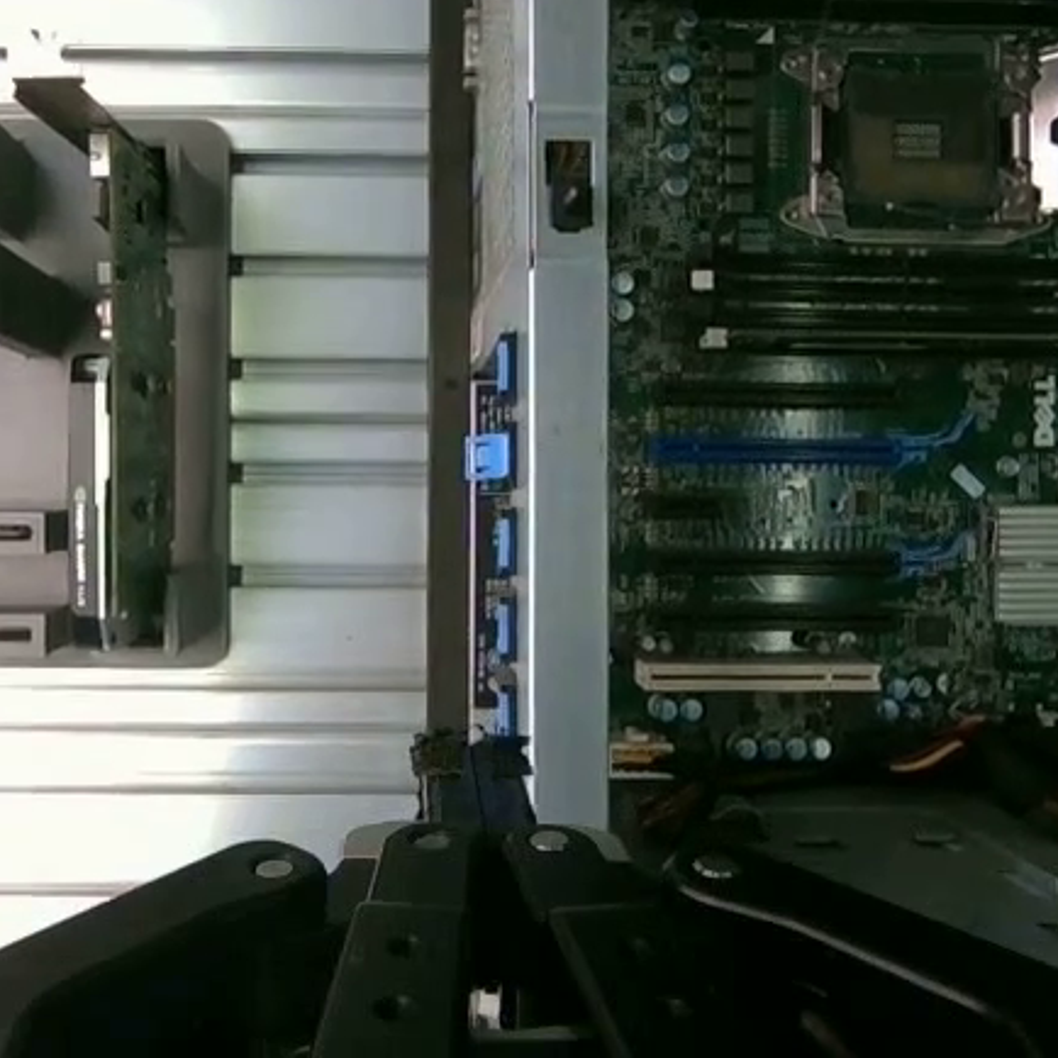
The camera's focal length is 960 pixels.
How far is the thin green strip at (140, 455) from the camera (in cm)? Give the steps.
Actual size ≈ 16.3 cm
Opposite edges: (139, 144), (142, 644)
Size in pixels = √((142 - 139)² + (644 - 144)²) = 500 px
Distance from the camera = focal length · actual size / size in pixels = 960 · 16.3 / 500 = 31.3 cm
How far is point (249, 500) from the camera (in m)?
0.37
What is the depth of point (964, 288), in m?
0.35
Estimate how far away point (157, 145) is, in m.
0.33
